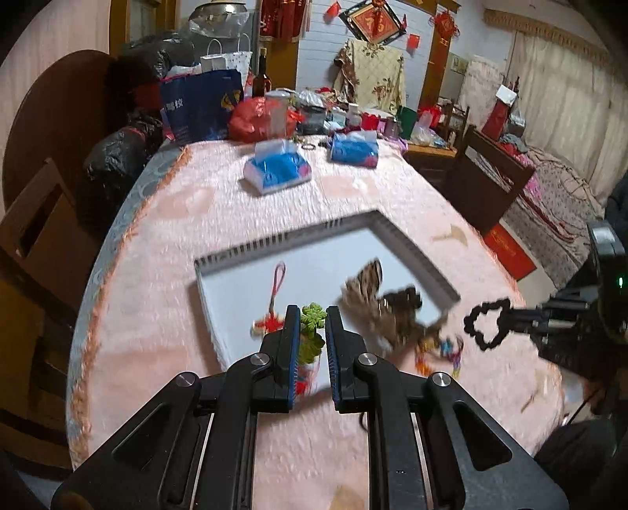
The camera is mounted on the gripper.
Tell me the distance between the spot at [389, 183] and the spot at [373, 321].
1: 431 millimetres 2: 244 millimetres
1
What's the distance from my viewpoint to the spot at [373, 321]?
1: 288 millimetres 2: 192 millimetres
1
camera to the spot at [389, 183] distance pls
1: 1109 millimetres 2: 317 millimetres 3: 593 millimetres 4: 2074 millimetres
3
Find the distance between the spot at [270, 375] and the spot at [288, 164].
1: 69 millimetres 2: 133 millimetres 3: 499 millimetres 4: 258 millimetres
3
which of the spot at [200, 308] and the spot at [296, 169] does the camera see from farther away
1: the spot at [296, 169] 2: the spot at [200, 308]
1
What's the range from the camera to the spot at [490, 354]?
1: 1021 millimetres 2: 535 millimetres 3: 280 millimetres 4: 147 millimetres
3
